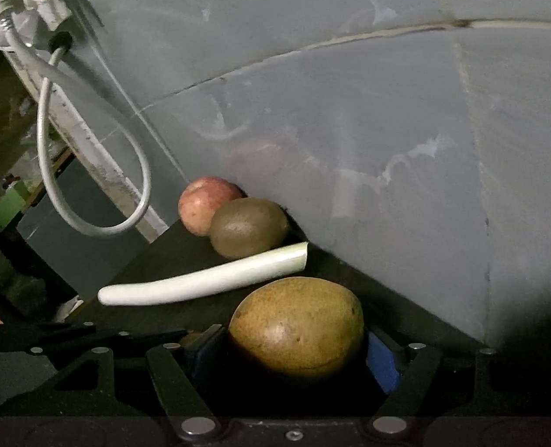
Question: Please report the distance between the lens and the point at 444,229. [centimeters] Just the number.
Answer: 11.2

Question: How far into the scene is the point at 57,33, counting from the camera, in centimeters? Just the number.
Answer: 43.5

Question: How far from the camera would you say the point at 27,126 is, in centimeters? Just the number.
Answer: 138.8

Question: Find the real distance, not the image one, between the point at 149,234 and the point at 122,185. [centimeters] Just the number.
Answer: 13.2

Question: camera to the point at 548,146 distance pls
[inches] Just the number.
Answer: 2.2

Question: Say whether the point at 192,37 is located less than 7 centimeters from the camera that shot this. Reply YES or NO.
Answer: NO

